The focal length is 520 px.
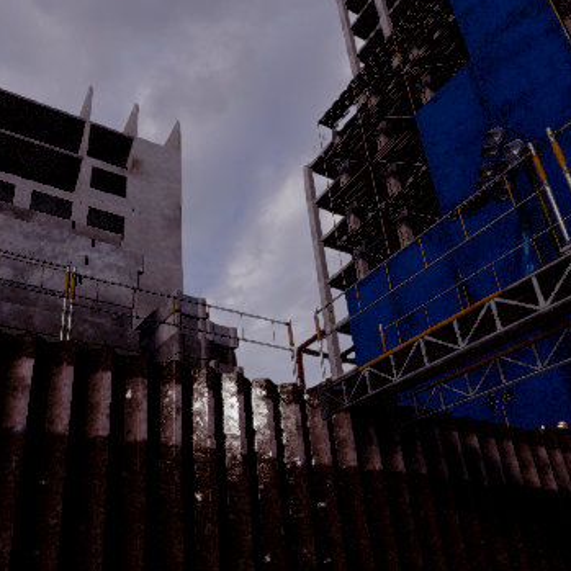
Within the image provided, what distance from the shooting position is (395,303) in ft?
107

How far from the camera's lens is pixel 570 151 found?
87.4 feet

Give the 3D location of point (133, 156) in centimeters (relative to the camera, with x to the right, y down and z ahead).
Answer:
(-1256, -1032, 4313)

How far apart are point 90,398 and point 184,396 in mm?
1314

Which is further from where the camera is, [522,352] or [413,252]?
[413,252]

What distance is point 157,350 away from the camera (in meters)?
8.33

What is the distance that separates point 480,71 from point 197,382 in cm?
3025

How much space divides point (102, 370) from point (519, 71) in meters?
29.6

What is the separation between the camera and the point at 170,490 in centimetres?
614

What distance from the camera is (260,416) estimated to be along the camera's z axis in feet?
24.9

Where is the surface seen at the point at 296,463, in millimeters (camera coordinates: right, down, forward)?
(156, 2617, 7484)

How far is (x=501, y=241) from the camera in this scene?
90.8 feet

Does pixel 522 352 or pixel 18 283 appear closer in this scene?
pixel 18 283

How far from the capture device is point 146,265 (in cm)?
3795

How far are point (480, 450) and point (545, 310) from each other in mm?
5029

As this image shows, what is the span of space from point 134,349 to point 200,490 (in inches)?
94.3

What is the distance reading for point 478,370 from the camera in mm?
26816

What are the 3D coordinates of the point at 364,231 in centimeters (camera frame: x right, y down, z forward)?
(501, -338, 3825)

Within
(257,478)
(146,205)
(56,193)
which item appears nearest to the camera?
(257,478)

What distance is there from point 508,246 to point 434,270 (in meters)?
4.39

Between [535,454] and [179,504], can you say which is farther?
[535,454]

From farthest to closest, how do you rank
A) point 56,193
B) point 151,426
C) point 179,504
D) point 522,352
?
point 56,193
point 522,352
point 151,426
point 179,504

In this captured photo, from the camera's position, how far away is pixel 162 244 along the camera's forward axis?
131 feet
